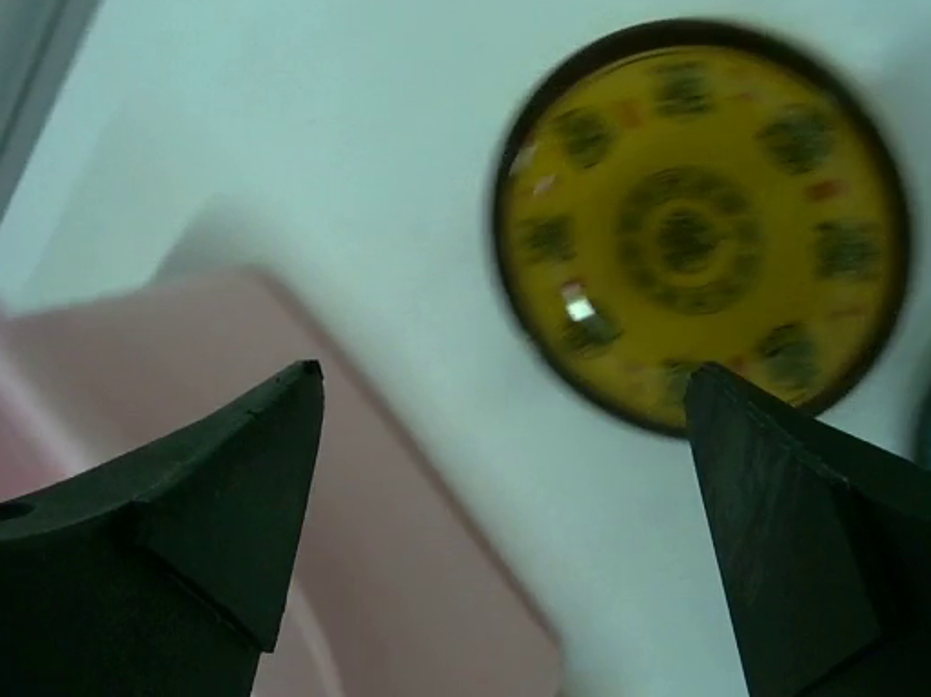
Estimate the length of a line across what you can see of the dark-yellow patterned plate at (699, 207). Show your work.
Actual size ≈ 14.4 cm
Edges: (498, 255), (903, 191)
Size in pixels = sqrt((903 - 498)^2 + (255 - 191)^2) = 410 px
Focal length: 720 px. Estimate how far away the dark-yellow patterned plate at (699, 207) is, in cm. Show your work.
Depth = focal length * actual size / size in pixels = 720 * 14.4 / 410 = 25.3 cm
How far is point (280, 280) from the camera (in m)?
0.37
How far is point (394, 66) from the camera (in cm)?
30.0
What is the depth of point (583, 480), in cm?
31.0
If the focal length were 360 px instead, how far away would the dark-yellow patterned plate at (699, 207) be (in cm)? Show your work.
Depth = focal length * actual size / size in pixels = 360 * 14.4 / 410 = 12.6 cm
